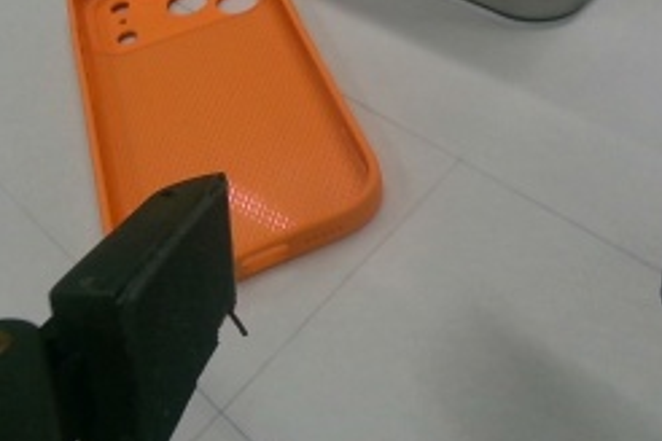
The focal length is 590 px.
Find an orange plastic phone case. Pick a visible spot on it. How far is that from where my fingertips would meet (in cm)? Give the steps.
Where the fingertips would meet: at (440, 224), depth: about 11.2 cm
Orange plastic phone case: at (211, 95), depth: about 19.7 cm
Forward = object depth - fingertip depth = 19.7 - 11.2 = 8.5 cm
Right of the fingertips: about -7.0 cm
Down from the fingertips: about -3.7 cm
Straight-line distance = sqrt(forward^2 + right^2 + down^2) = sqrt(8.5^2 + (-7.0)^2 + (-3.7)^2) = 11.6 cm
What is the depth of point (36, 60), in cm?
22.4
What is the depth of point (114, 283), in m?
0.065
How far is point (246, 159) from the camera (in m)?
0.180
